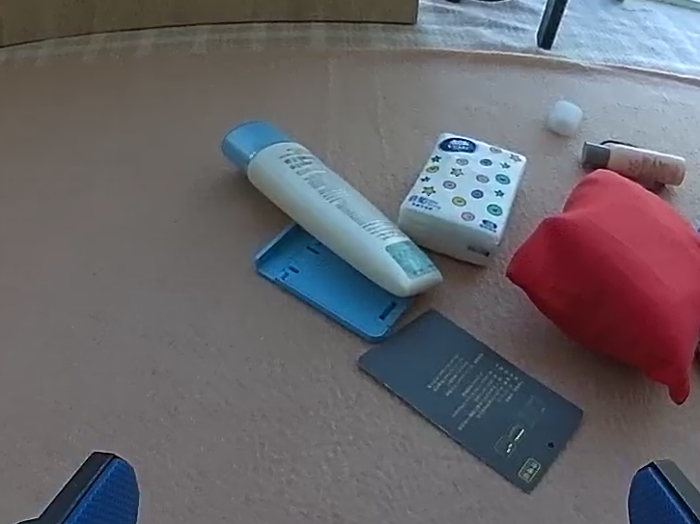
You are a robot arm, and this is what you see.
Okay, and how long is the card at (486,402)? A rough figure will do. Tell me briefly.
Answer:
Approximately 96 millimeters.
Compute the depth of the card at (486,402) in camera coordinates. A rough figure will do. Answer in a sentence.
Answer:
The depth is 268 millimeters.
